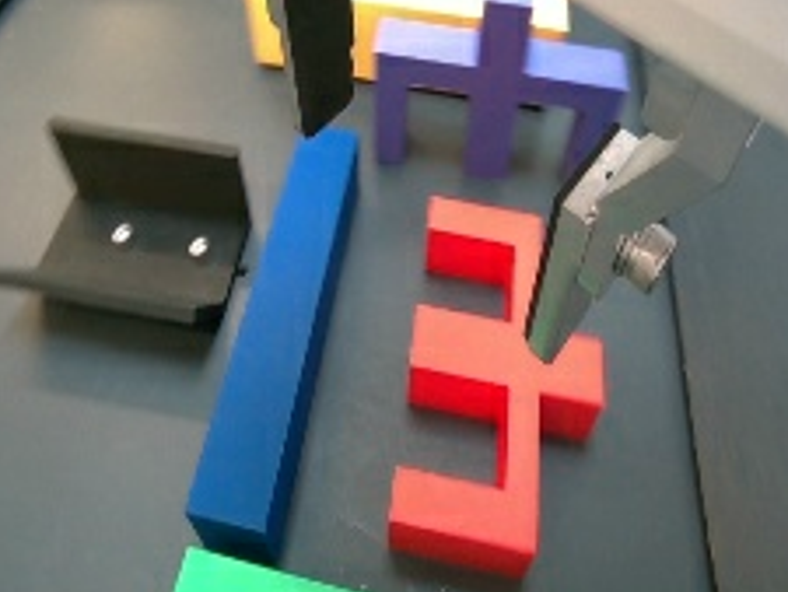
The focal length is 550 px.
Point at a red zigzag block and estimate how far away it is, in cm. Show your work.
Location: (460, 362)
Edge pixels: (410, 379), (605, 404)
Size in the image = sqrt((605 - 410)^2 + (404 - 379)^2) = 197 px
Actual size: about 10.1 cm
Depth = focal length * actual size / size in the image = 550 * 10.1 / 197 = 28.2 cm
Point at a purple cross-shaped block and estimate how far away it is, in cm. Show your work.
Location: (502, 68)
Edge pixels: (379, 73), (625, 73)
Size in the image = 625 - 379 = 246 px
Actual size: about 15.4 cm
Depth = focal length * actual size / size in the image = 550 * 15.4 / 246 = 34.4 cm
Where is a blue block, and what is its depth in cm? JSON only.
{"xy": [239, 499], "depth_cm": 24.4}
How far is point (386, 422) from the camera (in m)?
0.30
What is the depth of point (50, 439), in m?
0.29
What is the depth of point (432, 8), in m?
0.39
